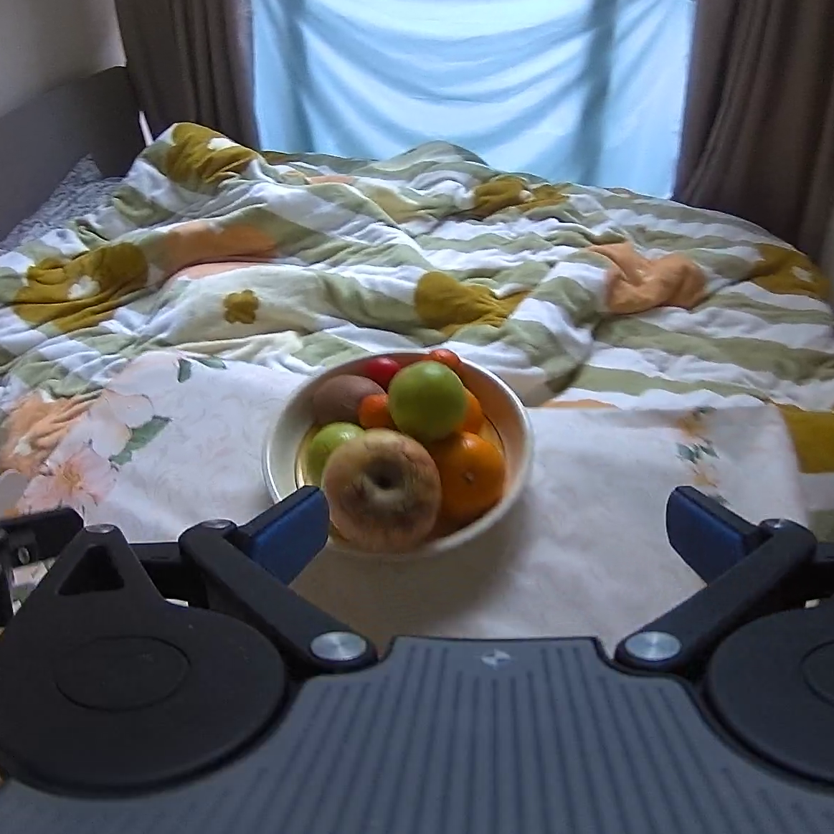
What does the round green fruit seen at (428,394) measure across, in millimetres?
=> Somewhere near 50 millimetres.
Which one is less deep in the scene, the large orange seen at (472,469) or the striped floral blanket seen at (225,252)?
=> The large orange, I think.
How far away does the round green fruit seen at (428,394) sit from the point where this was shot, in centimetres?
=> The depth is 33.7 centimetres.
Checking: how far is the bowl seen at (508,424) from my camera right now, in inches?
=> Somewhere near 16.1 inches.
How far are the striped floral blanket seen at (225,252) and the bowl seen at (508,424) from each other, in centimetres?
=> About 78.2 centimetres apart.
